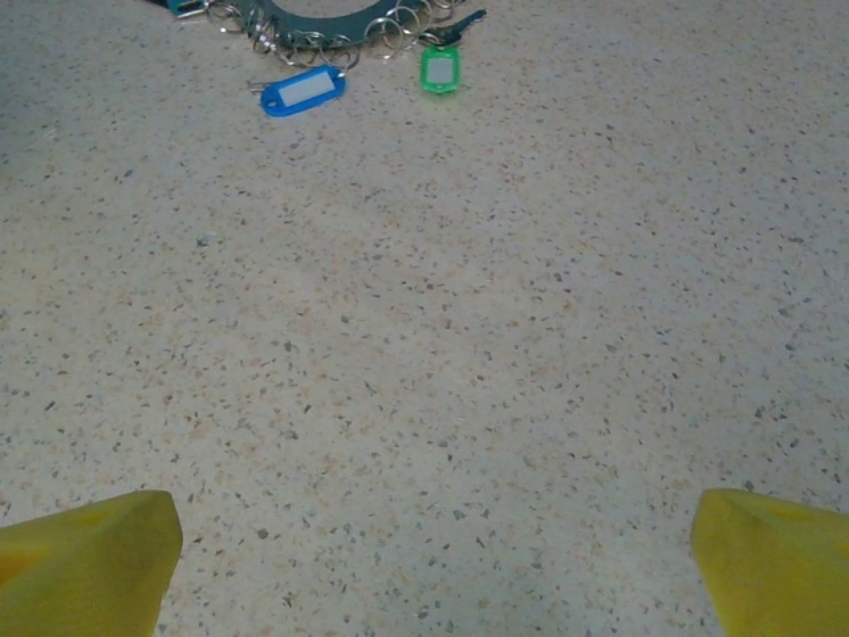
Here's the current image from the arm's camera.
> If the aim is to nudge the blue-tagged key at (301,90) so it ends up nearer the green-tagged key at (438,65), should the gripper contact the blue-tagged key at (301,90) on its right or left side from the camera's perspective?
Left.
> A point one quarter of the way from the green-tagged key at (438,65) toward the blue-tagged key at (301,90) lies on which side of the green-tagged key at (438,65), left or right?
Left.
